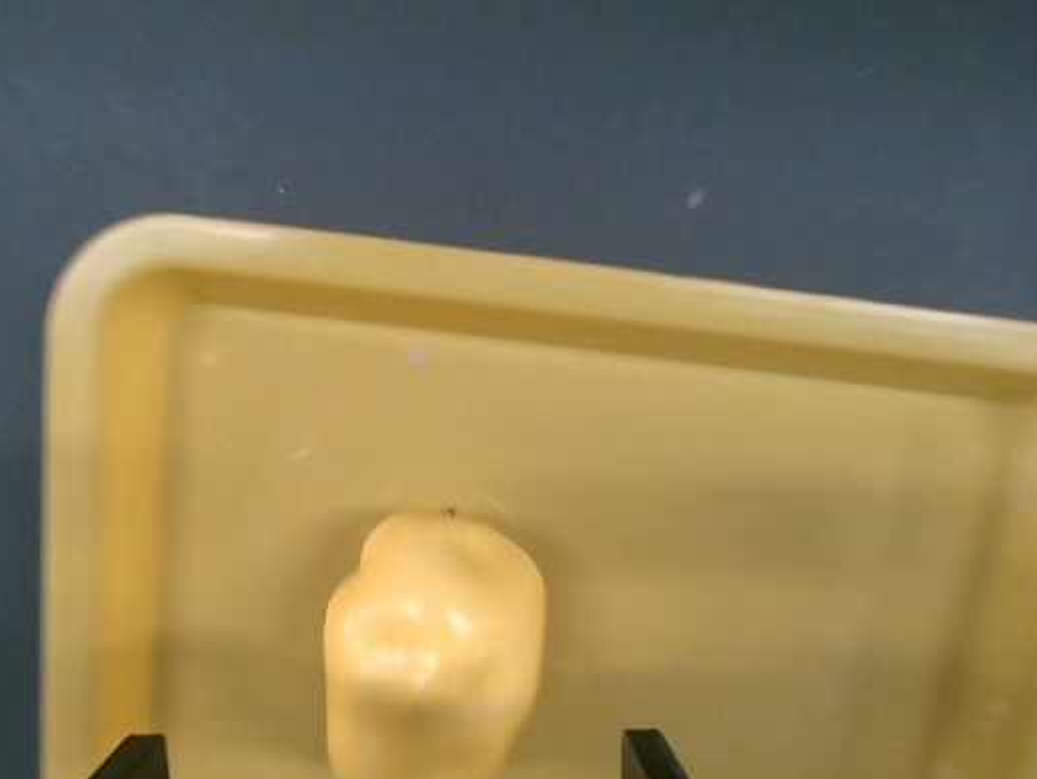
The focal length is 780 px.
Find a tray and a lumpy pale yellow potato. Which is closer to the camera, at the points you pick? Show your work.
Tray: at (793, 511), depth ≈ 25.5 cm
Lumpy pale yellow potato: at (433, 625), depth ≈ 20.3 cm
Comparison: 20.3 < 25.5
Closer: lumpy pale yellow potato
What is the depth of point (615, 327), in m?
0.23
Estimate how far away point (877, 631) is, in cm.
26.4
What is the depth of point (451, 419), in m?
0.25
